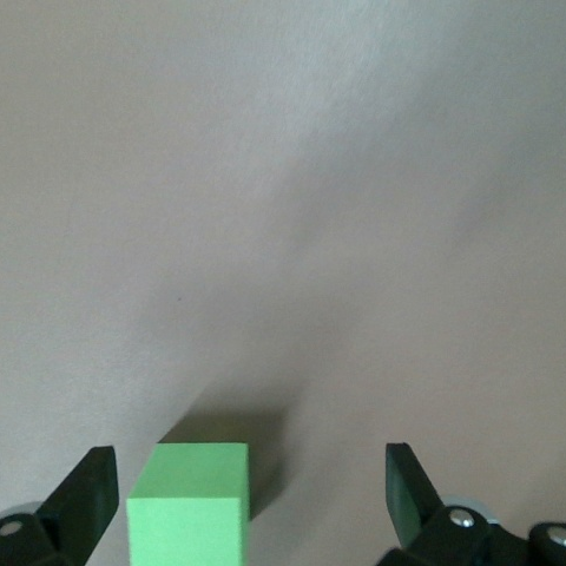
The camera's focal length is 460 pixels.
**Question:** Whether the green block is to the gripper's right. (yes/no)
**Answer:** no

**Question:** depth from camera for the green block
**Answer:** 9.3 inches

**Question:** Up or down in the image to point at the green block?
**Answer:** down

